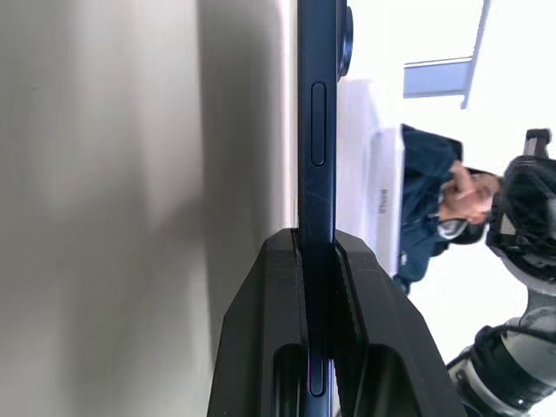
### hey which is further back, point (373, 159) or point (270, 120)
Point (373, 159)

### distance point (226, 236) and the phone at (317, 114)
2.2 in

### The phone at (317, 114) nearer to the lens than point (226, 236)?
Yes

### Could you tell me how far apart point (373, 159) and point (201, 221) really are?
7.2 in

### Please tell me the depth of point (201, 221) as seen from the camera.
4.2 in

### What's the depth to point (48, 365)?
2.6 in

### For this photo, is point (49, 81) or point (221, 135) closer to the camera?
Point (49, 81)

